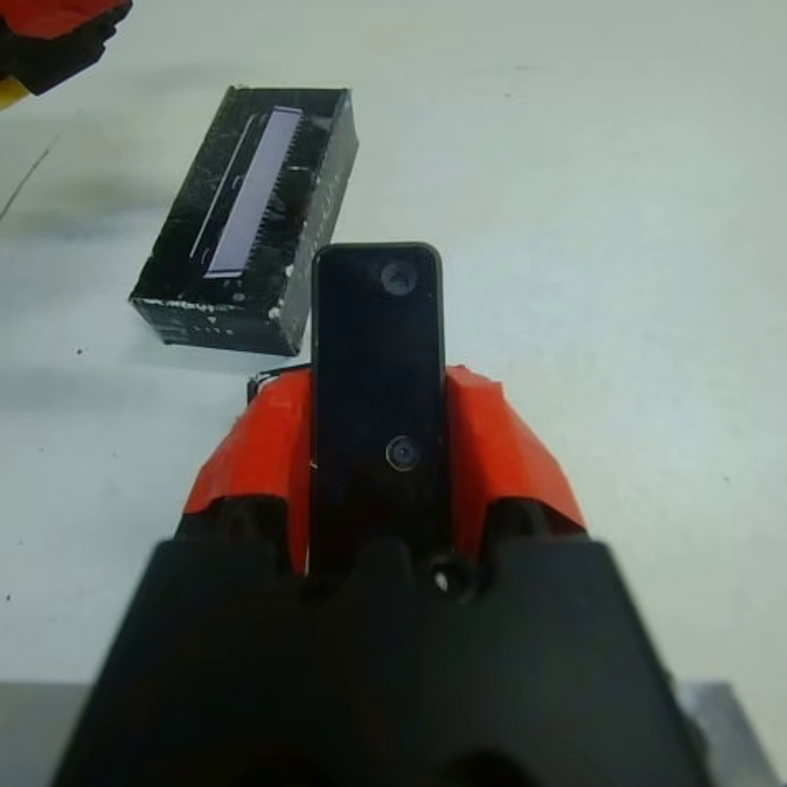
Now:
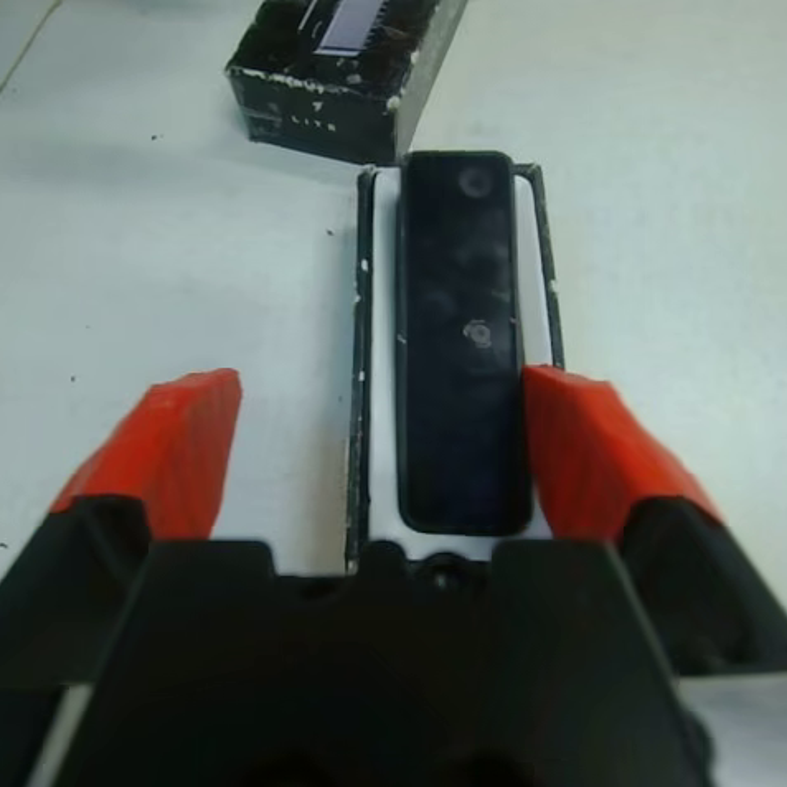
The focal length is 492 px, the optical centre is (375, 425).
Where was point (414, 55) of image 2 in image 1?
[289, 268]
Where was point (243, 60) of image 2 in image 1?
[143, 290]
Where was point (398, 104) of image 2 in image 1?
[279, 313]
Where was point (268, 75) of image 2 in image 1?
[165, 301]
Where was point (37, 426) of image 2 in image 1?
out of view
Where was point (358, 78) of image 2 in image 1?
[242, 296]
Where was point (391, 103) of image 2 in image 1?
[273, 313]
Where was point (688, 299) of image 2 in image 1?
[566, 439]
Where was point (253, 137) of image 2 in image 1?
[166, 342]
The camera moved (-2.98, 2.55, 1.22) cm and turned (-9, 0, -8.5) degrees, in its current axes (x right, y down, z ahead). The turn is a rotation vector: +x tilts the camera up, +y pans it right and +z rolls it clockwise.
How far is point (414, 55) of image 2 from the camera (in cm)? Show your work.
Same point in image 1: (289, 268)
Lens distortion: small
Corrected for the turn = (289, 268) rotated by (9, 0, 8.5) degrees = (315, 166)
Shift in y = 166 - 55 = 111 px
Pixels from centre = 166 - 425 = -259 px
Depth = (focal length * move down - pixels from centre * move ahead) / shift = (492 * 2.55 - (-259) * 1.22) / 111 = (1254.6 - (-315.98)) / 111 = 1570.58 / 111 = 14.1 cm
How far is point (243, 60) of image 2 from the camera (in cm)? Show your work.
Same point in image 1: (143, 290)
Lens distortion: small
Corrected for the turn = (143, 290) rotated by (9, 0, 8.5) degrees = (158, 167)
Shift in y = 167 - 60 = 107 px
Pixels from centre = 167 - 425 = -258 px
Depth = (focal length * move down - pixels from centre * move ahead) / shift = (492 * 2.55 - (-258) * 1.22) / 107 = (1254.6 - (-314.76)) / 107 = 1569.36 / 107 = 14.7 cm
